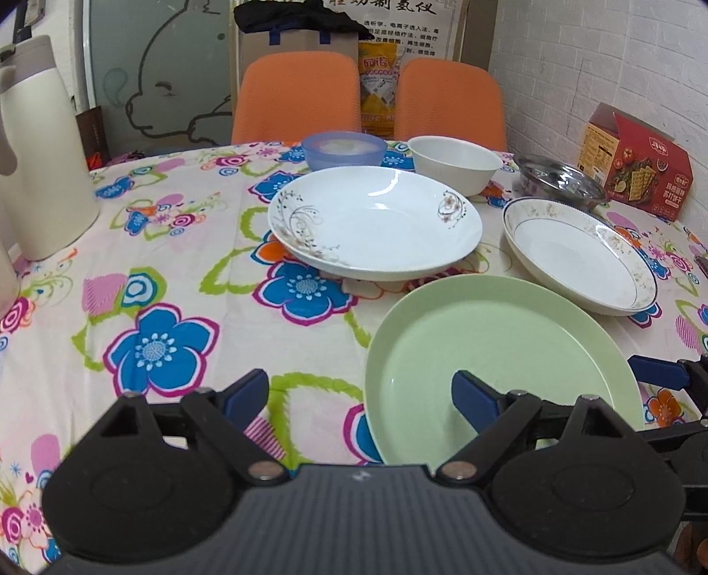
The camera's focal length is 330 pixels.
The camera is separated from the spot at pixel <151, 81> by one hundred two centimetres.
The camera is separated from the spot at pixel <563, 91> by seventy-three centimetres.
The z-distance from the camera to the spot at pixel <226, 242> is twenty-seven centimetres.
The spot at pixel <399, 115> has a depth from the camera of eighty-six centimetres.
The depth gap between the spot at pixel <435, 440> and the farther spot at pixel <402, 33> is eighty-eight centimetres.
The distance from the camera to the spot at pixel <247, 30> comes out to eighty-three centimetres.
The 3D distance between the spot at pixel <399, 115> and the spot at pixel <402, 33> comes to fifty-eight centimetres.
